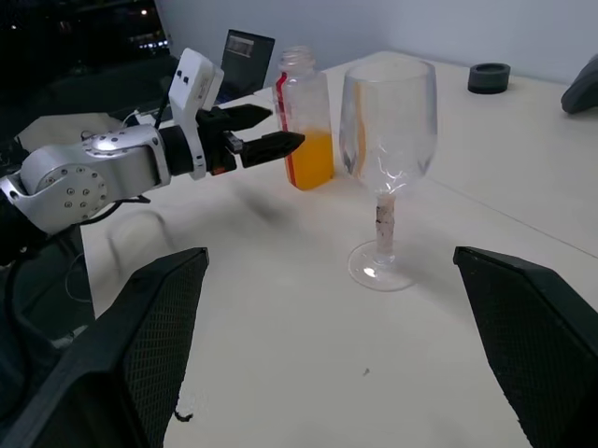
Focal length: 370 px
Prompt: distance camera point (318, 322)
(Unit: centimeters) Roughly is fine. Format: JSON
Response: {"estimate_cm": 29}

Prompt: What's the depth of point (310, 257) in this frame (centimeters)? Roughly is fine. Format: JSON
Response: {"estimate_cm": 35}

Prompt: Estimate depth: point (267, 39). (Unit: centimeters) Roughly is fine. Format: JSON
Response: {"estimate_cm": 89}

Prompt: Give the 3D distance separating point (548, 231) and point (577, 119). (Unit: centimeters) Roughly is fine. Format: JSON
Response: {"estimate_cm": 26}

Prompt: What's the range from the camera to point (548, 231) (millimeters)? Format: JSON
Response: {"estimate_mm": 337}

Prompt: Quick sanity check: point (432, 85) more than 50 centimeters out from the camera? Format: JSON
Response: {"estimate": false}

